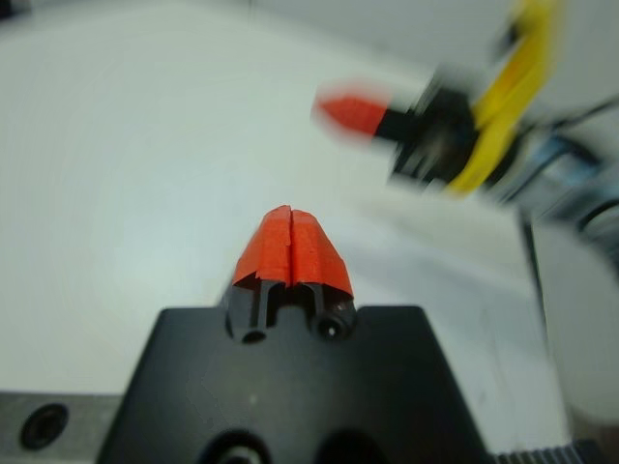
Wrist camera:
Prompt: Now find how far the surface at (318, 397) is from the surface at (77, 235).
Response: 0.240 m

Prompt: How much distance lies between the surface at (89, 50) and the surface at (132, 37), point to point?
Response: 0.082 m

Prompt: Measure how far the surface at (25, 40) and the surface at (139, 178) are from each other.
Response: 0.338 m

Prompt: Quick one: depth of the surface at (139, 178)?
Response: 0.265 m

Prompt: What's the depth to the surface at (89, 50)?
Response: 0.394 m

